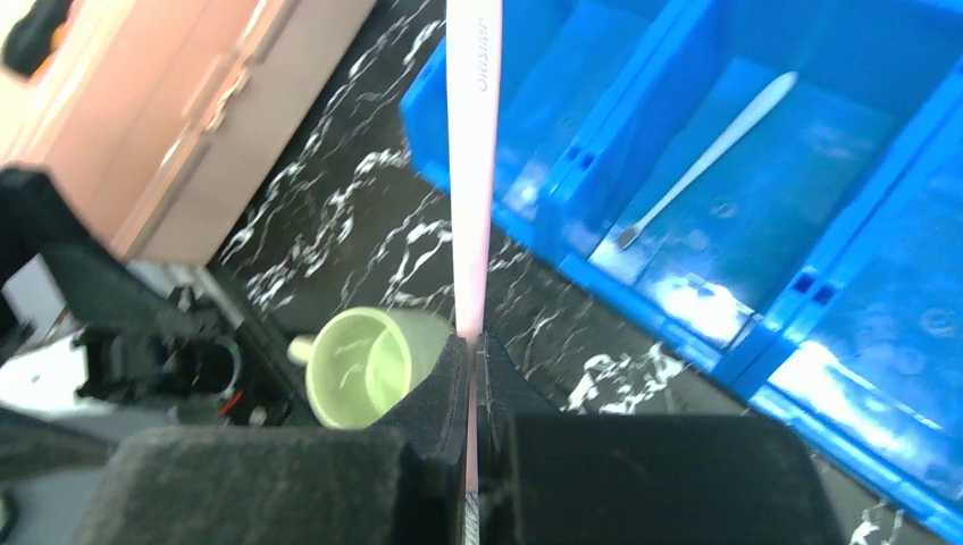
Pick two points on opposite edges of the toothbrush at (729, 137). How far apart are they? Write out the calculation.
Real size ≈ 18.6 cm
Opposite edges: (620, 247), (795, 71)
Size in the image = sqrt((795 - 620)^2 + (247 - 71)^2) = 248 px
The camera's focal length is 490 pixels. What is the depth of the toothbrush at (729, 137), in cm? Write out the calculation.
Depth = focal length * real size / size in the image = 490 * 18.6 / 248 = 36.8 cm
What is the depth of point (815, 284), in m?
0.254
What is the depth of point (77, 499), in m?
0.624
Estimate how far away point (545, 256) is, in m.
0.372
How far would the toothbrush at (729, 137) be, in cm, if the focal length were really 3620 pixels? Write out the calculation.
Depth = focal length * real size / size in the image = 3620 * 18.6 / 248 = 271.5 cm
